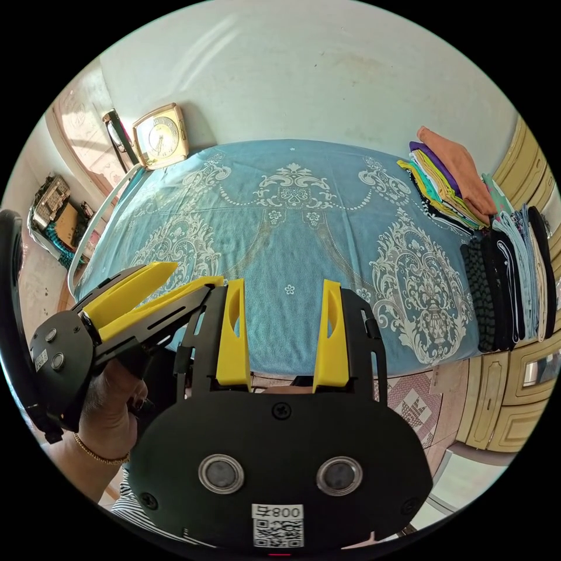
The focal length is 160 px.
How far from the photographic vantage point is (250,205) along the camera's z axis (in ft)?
1.901

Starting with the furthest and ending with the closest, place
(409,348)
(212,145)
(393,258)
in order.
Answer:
1. (212,145)
2. (393,258)
3. (409,348)

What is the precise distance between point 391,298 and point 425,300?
14.1cm

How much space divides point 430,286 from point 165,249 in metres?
0.960

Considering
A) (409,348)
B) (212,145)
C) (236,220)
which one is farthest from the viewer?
(212,145)

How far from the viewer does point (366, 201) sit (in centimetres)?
56.5

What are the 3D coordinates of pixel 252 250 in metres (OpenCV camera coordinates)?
(-0.094, -0.105, 0.501)

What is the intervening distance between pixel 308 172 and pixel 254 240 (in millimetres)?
441

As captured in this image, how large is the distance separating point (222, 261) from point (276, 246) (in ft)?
0.567

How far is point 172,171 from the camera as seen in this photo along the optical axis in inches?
29.90

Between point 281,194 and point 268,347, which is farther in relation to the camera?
point 281,194

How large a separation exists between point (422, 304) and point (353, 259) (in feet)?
0.889

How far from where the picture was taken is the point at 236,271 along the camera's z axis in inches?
18.71

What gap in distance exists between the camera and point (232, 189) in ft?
2.057

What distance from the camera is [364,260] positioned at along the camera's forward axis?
0.468 meters

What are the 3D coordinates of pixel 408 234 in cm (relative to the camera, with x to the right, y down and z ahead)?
(47.7, -19.0, 49.7)

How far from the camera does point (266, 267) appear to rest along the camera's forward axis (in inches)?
18.71

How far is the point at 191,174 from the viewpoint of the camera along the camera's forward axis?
71.3cm

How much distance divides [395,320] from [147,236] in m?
0.981

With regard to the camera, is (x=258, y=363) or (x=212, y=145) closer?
(x=258, y=363)

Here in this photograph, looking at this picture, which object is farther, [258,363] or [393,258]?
[393,258]

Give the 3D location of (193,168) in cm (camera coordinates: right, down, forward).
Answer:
(-52.1, -67.9, 73.6)

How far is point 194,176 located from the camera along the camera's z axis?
699 mm
